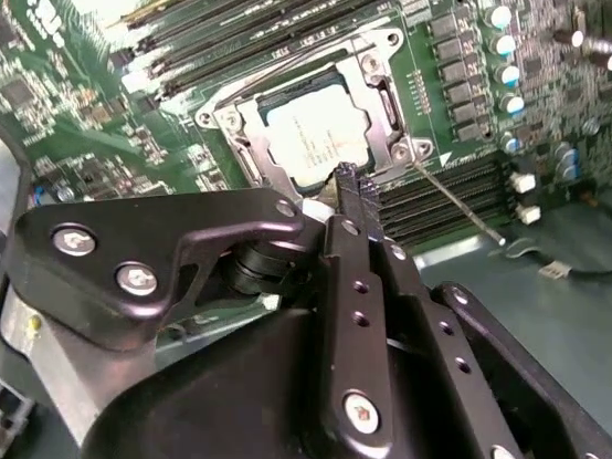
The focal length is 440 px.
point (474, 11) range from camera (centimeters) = 18.8
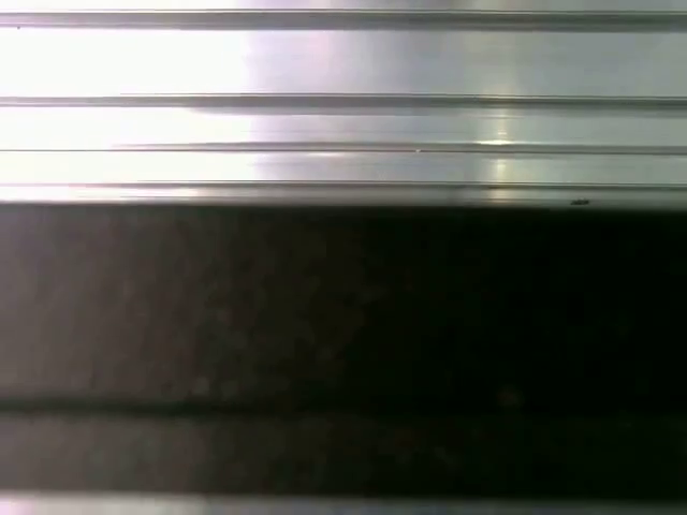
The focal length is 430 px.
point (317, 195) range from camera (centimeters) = 20.2
